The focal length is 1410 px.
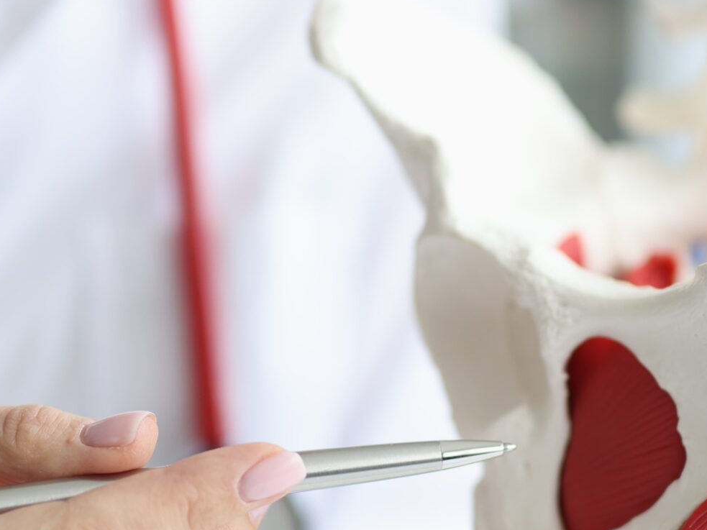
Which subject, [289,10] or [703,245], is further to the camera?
[289,10]

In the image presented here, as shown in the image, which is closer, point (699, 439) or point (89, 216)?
point (699, 439)

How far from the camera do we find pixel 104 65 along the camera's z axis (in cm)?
84

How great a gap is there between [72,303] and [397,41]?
34cm

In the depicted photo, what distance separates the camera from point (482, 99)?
1.83 ft

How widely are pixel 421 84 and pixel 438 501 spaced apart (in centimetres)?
41

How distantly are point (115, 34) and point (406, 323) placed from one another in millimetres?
244

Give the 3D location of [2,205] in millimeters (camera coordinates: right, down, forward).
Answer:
(-193, -33, 801)

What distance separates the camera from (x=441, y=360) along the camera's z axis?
1.75 feet

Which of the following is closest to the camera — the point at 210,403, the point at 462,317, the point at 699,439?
the point at 699,439

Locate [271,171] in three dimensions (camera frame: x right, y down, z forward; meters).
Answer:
(-0.05, -0.05, 0.83)

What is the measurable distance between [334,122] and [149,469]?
443mm

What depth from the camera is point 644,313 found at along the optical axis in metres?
0.45

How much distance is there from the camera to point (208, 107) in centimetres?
84

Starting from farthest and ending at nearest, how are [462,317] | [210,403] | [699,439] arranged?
[210,403]
[462,317]
[699,439]

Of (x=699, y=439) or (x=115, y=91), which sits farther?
(x=115, y=91)

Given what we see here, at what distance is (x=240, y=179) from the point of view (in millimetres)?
840

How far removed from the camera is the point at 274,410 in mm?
813

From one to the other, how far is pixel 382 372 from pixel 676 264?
0.35 metres

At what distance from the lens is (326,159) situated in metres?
0.85

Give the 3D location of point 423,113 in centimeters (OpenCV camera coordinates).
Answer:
(3, -6, 52)

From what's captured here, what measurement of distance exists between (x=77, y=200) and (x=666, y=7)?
1.23 feet

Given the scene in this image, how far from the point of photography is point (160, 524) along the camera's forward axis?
43 cm
